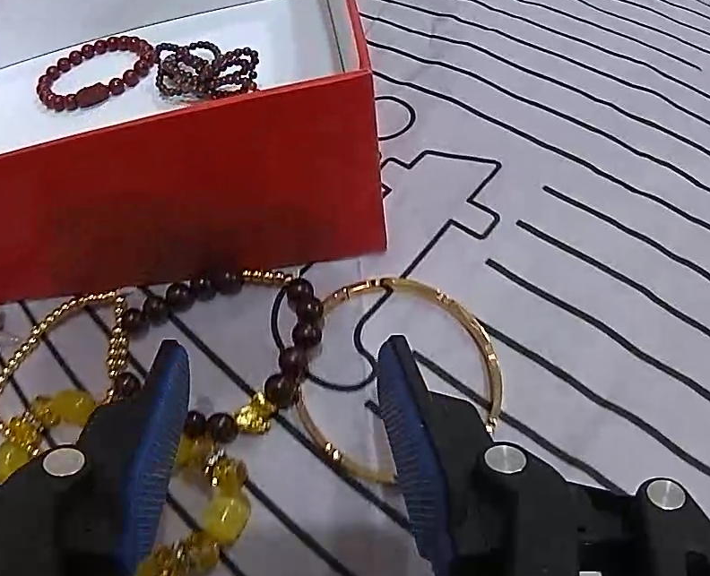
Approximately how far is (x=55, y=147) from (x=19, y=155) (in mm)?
11

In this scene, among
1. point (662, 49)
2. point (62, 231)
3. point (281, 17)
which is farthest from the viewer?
point (281, 17)

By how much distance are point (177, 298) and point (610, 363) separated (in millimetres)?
130

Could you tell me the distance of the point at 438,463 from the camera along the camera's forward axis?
86 mm

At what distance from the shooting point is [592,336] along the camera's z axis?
14.9 centimetres

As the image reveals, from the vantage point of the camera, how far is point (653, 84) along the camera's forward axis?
7.99 inches

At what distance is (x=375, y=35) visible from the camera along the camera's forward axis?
0.791 ft

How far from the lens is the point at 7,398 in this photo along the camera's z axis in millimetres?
154

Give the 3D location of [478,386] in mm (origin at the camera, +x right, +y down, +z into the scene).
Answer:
(34, 27, 147)

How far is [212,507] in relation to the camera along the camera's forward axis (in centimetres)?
13.2

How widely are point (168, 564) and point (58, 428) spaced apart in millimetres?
57

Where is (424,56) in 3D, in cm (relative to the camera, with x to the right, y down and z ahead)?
(3.2, -9.9, 22.7)

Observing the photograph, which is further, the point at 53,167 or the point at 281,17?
the point at 281,17

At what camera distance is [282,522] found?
0.13 meters

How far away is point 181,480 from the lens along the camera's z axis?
0.14 metres

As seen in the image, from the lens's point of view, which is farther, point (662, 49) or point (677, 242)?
point (662, 49)

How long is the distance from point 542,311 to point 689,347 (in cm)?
4.8
